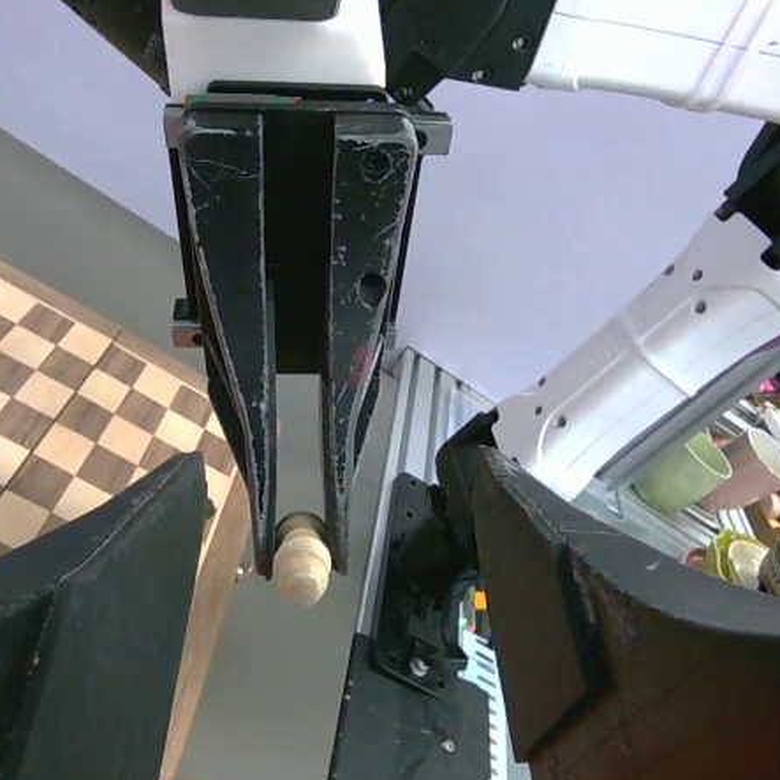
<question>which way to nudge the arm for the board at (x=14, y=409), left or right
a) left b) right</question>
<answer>a)</answer>
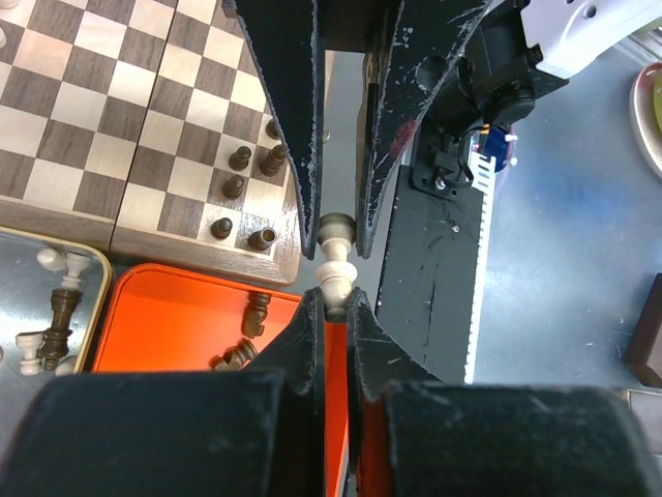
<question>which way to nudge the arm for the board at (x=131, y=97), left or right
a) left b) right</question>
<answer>a)</answer>
